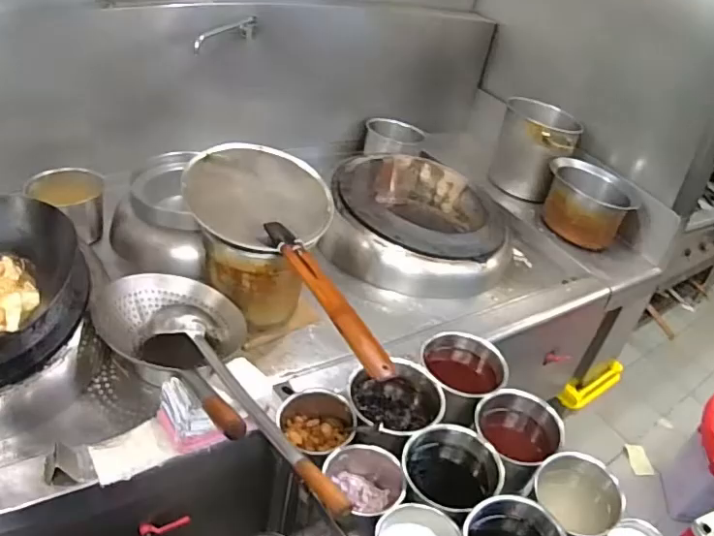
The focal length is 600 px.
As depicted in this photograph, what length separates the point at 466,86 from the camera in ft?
7.042

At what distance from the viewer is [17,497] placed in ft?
2.385

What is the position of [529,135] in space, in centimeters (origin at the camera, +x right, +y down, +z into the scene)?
(54.4, -42.6, 180.9)

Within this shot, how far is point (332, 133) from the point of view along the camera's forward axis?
1759mm

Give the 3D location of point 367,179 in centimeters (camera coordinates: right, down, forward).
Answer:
(3.0, -24.6, 165.0)

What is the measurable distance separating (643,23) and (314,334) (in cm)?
139.7

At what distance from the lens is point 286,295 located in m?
1.194

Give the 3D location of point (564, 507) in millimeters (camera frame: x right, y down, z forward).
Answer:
(325, 368, 836)

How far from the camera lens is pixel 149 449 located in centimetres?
84.5

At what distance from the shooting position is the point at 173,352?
3.363 feet

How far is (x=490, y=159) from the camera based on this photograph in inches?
77.98

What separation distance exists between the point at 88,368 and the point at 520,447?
2.486 feet

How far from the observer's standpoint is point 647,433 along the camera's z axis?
7.293 ft

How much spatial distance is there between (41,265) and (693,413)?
2577mm

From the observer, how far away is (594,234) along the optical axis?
5.477 feet
